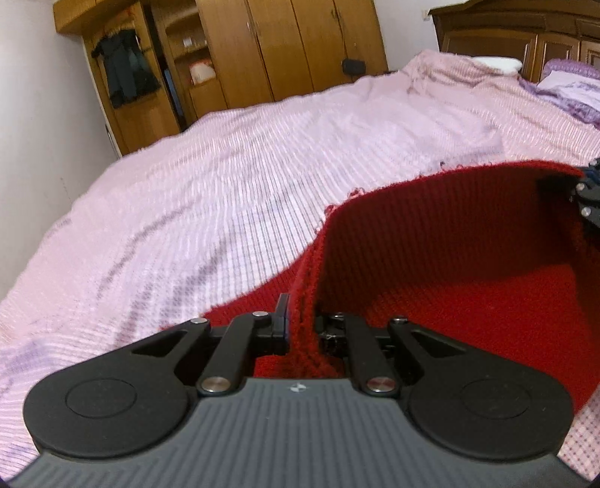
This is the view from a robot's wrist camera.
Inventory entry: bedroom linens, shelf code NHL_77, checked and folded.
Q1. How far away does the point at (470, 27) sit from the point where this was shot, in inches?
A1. roughly 42.2in

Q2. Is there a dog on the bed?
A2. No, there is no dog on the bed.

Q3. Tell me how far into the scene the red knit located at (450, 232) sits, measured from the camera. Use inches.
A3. roughly 6.7in

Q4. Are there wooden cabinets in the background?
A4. Yes, wooden cabinets stand along the back wall.

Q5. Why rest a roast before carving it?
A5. Resting lets the juices settle back through the meat, so less runs out when it is cut.

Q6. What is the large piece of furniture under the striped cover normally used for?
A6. It is a bed, normally used for sleeping.

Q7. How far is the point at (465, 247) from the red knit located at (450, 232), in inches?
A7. roughly 0.8in

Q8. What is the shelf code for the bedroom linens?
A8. The shelf code is NHL_77.

